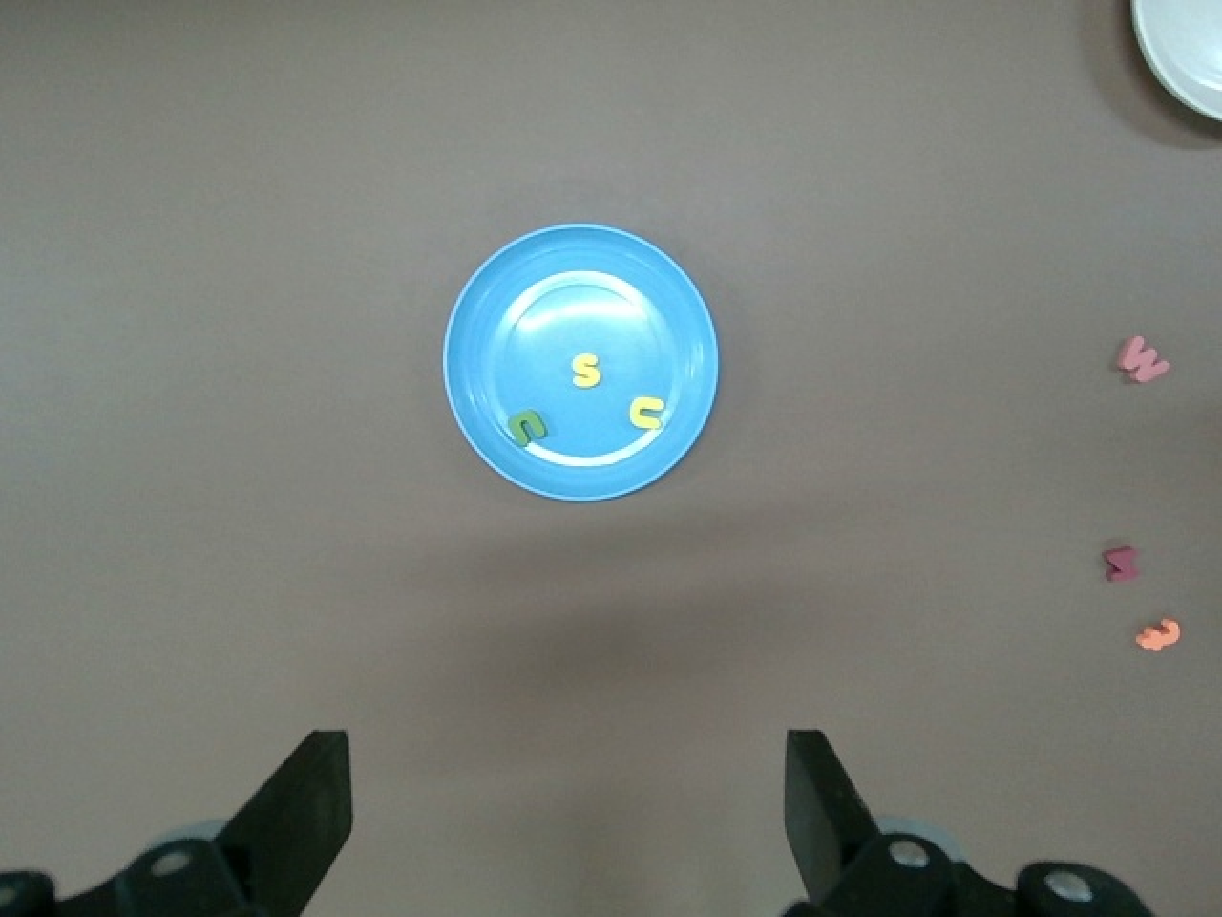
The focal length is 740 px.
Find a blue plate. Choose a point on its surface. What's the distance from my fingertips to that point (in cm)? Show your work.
Where the fingertips would meet: at (570, 746), depth ≈ 16.4 cm
Blue plate: at (579, 335), depth ≈ 54.5 cm
Forward = object depth - fingertip depth = 54.5 - 16.4 = 38.1 cm
Right of the fingertips ≈ -1.7 cm
Down from the fingertips ≈ -15.9 cm
Distance = √(forward² + right² + down²) = √(38.1² + (-1.7)² + (-15.9)²) = 41.3 cm
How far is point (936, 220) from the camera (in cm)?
53.9
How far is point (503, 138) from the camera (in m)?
0.531
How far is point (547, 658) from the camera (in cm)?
58.5
